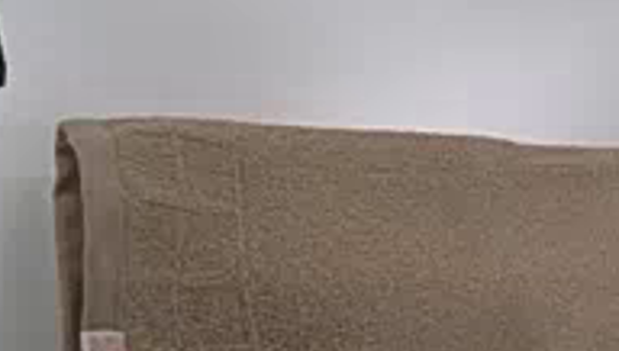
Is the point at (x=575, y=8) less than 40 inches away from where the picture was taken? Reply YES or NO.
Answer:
YES
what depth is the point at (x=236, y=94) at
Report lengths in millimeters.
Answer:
335
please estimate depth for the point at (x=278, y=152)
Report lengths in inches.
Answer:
12.5
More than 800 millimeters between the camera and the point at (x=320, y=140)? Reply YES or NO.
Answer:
NO
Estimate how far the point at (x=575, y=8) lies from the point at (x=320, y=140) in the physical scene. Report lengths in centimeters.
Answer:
24.8
